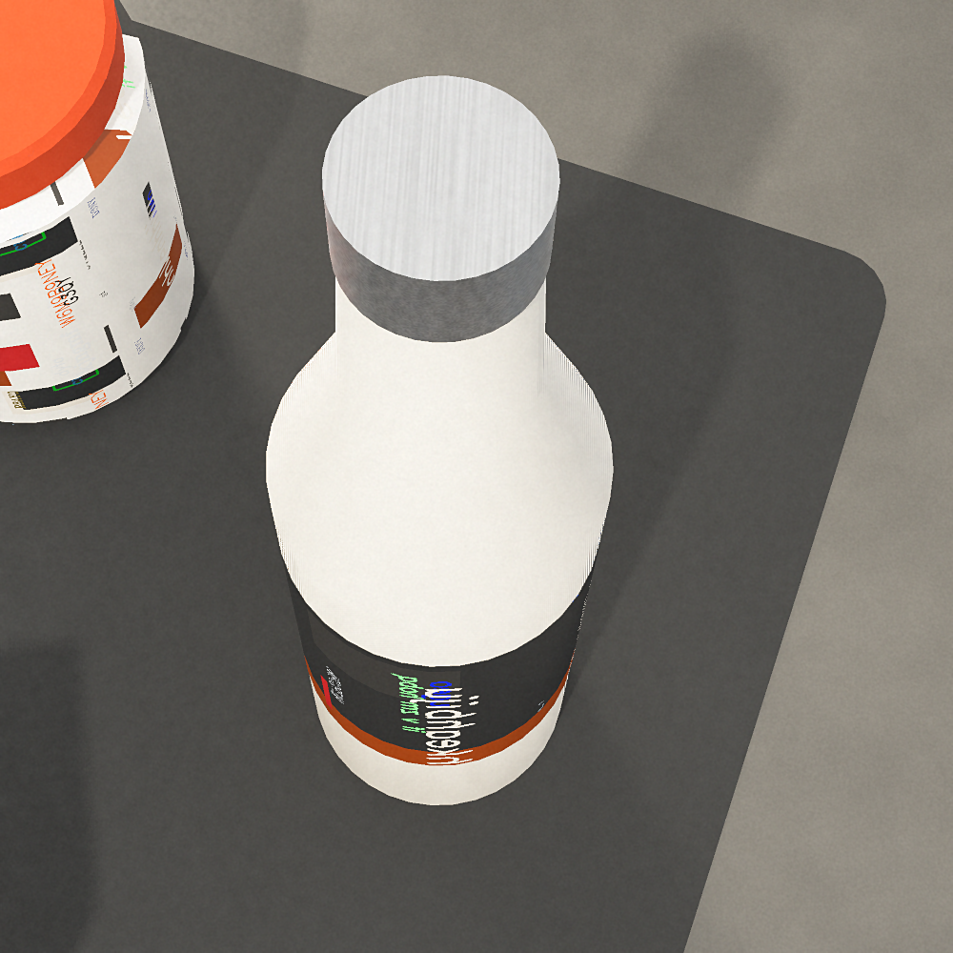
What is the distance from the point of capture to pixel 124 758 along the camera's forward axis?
1.437ft

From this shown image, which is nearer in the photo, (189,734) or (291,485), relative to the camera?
(291,485)

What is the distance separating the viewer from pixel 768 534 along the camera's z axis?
0.46 m

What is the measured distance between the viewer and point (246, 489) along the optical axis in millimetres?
465

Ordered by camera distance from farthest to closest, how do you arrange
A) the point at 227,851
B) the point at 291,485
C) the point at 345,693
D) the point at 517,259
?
1. the point at 227,851
2. the point at 345,693
3. the point at 291,485
4. the point at 517,259

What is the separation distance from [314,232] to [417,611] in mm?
210

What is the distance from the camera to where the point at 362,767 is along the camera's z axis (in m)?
0.42

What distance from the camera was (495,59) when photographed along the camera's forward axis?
1.691 feet

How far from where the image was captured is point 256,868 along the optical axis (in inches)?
16.88

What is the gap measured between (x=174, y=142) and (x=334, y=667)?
0.20 metres

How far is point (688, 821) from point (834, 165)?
186mm

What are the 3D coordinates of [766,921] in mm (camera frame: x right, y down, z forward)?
(67, 103, 427)

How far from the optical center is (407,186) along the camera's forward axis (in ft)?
0.76

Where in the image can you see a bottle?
(439,451)

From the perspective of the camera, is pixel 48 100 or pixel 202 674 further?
pixel 202 674

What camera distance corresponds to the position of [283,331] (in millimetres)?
482

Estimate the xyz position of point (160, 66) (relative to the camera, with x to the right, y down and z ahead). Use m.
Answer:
(-0.088, -0.114, 0.512)

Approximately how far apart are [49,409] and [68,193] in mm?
85
